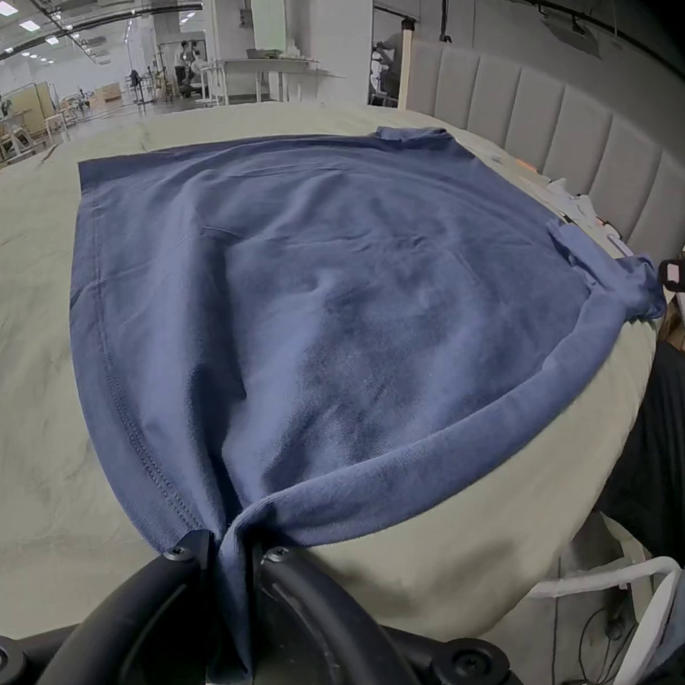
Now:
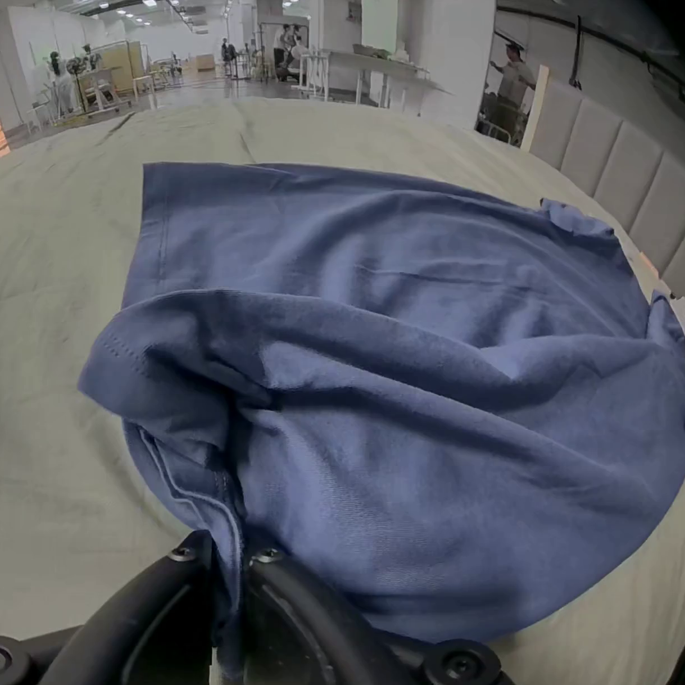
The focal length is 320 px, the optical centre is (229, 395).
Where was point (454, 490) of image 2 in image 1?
[268, 234]
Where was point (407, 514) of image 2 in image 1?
[238, 243]
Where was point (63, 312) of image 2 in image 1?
[46, 235]
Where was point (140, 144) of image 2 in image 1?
[71, 161]
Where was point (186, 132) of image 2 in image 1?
[104, 147]
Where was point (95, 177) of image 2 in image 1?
[44, 185]
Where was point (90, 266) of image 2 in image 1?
[57, 217]
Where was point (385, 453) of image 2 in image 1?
[223, 229]
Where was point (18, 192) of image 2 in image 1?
out of view
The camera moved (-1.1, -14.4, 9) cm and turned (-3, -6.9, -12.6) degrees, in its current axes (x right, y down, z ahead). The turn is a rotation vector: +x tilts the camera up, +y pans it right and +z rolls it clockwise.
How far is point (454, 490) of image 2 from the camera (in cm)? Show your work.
In image 1: (268, 234)
Lens distortion: too large to triangulate
Depth by eye ≈ 9.7 cm
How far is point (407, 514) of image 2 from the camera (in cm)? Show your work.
In image 1: (238, 243)
Lens distortion: too large to triangulate
Depth by eye ≈ 9.5 cm
